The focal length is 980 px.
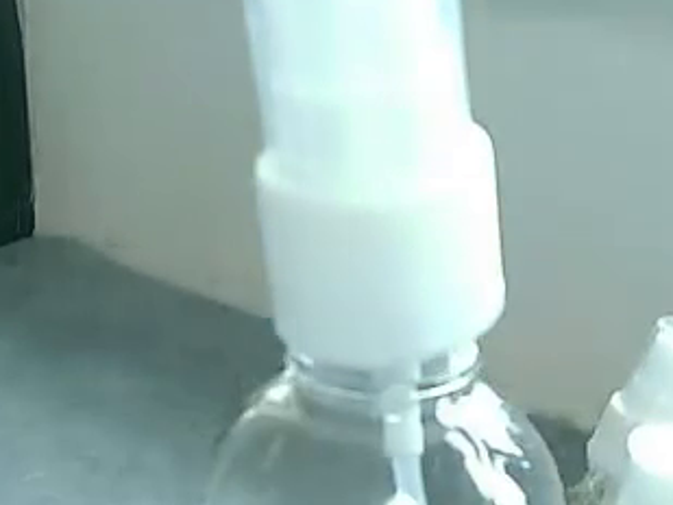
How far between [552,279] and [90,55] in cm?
36.6

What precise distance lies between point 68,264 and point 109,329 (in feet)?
0.402

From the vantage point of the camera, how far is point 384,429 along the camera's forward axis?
0.338 ft

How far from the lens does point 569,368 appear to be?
508 millimetres

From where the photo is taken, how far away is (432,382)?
102 millimetres

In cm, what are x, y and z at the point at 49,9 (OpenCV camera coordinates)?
(-19.5, -16.4, 71.2)

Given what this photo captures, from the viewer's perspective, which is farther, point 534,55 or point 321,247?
point 534,55

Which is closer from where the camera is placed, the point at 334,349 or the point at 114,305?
the point at 334,349

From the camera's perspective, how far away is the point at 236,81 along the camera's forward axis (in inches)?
24.34

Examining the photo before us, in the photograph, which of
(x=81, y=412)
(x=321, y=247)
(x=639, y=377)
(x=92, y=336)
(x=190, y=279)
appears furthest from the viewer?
(x=190, y=279)

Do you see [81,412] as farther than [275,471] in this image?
Yes

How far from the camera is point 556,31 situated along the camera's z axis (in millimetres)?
481

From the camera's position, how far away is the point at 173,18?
64.0 centimetres

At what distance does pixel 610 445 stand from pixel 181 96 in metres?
0.459

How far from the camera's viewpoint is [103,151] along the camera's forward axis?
70.8cm

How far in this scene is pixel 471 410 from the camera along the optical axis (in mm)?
107

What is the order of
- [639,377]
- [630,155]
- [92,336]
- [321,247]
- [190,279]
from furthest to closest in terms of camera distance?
[190,279] > [92,336] > [630,155] > [639,377] > [321,247]

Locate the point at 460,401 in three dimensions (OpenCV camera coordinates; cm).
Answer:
(1.4, 1.6, 10.5)

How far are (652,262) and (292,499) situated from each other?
39.7 centimetres

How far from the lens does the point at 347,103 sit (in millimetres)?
88

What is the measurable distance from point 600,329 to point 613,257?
0.038 metres

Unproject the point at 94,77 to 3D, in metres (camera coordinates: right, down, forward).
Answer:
(-0.163, -0.117, 0.698)

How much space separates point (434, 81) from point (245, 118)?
53.8cm
